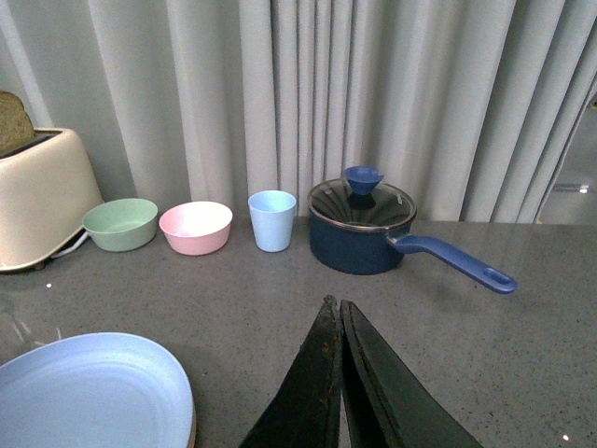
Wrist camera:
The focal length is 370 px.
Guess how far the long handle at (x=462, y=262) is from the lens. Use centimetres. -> ~43.7 cm
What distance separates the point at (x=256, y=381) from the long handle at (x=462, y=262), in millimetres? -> ~271 mm
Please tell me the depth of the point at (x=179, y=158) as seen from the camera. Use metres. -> ~0.694 m
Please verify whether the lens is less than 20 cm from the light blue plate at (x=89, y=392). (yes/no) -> No
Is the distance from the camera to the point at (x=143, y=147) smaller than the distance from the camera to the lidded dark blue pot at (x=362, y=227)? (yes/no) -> No
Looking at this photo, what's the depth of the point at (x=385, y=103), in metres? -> ~0.629 m
